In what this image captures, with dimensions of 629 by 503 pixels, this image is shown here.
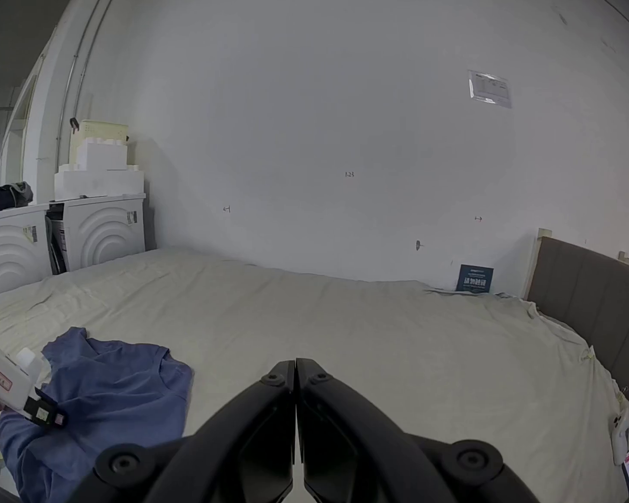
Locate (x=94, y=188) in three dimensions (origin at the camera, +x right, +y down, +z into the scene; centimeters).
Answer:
(-119.2, -35.2, 94.9)

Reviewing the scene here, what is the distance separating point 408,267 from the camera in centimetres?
108.1

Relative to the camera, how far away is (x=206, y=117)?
1.196 metres

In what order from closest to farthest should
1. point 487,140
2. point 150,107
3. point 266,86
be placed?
point 487,140, point 266,86, point 150,107

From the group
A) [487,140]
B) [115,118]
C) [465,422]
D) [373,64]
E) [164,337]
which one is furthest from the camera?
[115,118]

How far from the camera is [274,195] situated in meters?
1.184

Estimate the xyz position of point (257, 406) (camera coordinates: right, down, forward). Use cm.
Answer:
(-1.8, 4.9, 6.7)

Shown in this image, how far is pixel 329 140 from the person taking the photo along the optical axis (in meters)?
1.061

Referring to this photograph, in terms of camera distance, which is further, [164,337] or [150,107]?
[150,107]

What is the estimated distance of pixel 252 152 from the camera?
1.169 m

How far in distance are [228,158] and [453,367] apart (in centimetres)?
132.6

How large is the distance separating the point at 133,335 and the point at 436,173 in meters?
1.234

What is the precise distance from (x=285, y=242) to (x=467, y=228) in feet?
2.852

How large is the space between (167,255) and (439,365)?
1.305m

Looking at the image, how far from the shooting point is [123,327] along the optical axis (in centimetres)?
49.5

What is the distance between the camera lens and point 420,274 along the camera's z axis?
1.073 m

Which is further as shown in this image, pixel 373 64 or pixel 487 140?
pixel 373 64

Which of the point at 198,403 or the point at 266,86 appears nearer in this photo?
the point at 198,403

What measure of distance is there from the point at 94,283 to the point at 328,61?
1.437 m

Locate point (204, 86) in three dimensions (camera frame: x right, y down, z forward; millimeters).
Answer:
(-639, -995, 1158)

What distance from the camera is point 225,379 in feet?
1.346

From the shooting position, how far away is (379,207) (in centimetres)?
106.7

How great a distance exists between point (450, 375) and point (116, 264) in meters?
1.367
